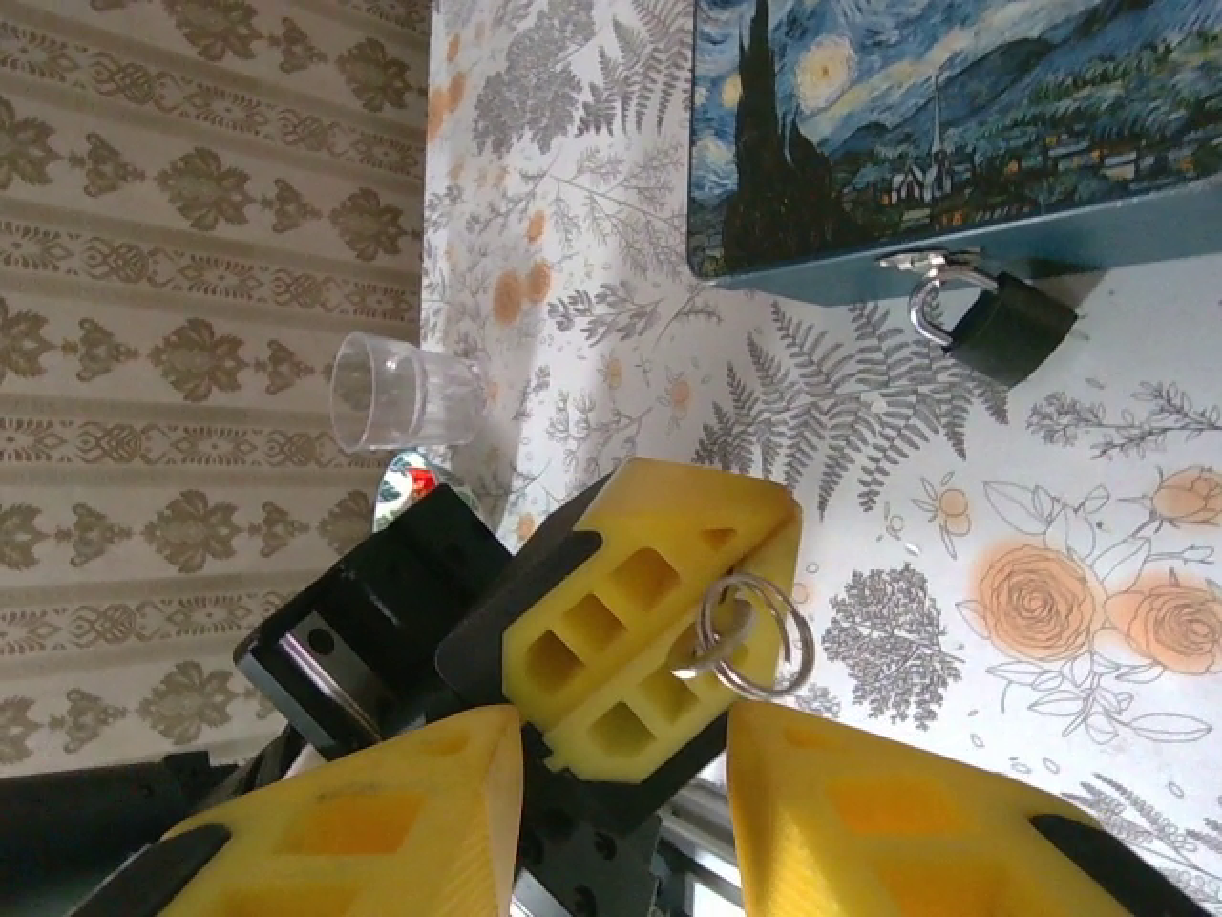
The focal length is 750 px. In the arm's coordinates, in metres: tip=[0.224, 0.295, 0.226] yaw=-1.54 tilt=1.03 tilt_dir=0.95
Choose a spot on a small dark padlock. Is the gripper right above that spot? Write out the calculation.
Small dark padlock: pixel (1005, 321)
Going straight down, the gripper lands at: (1185, 613)
Gap right in the picture ≈ -0.032 m
Gap up in the picture ≈ 0.092 m
Picture right, in the arm's axes = (cos(yaw), sin(yaw)) = (cos(-1.54), sin(-1.54)) = (0.031, -1.000)
Picture up, in the arm's axes = (-sin(yaw), cos(yaw)) = (1.000, 0.031)
Move = gap right * picture right + gap up * picture up = -0.032 * (0.031, -1.000) + 0.092 * (1.000, 0.031) = (0.091, 0.035) m
Goal = tip + move = (0.224, 0.295) + (0.091, 0.035) = (0.315, 0.330) m
Distance to move = sqrt(0.091^2 + 0.035^2) = 0.097 m
Lined up (within 0.02 m)? 0.097 >= 0.02, so no
